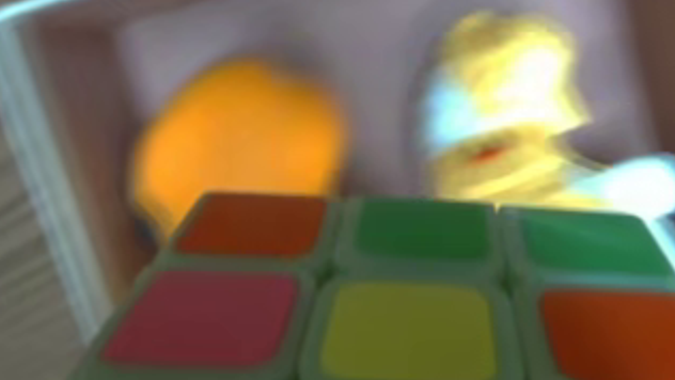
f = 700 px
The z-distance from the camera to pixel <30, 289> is 0.295 meters.
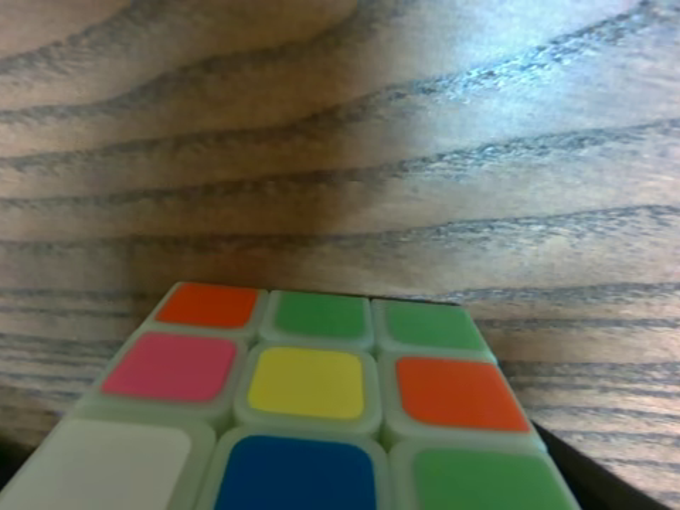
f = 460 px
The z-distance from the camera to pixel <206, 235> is 0.085 meters.
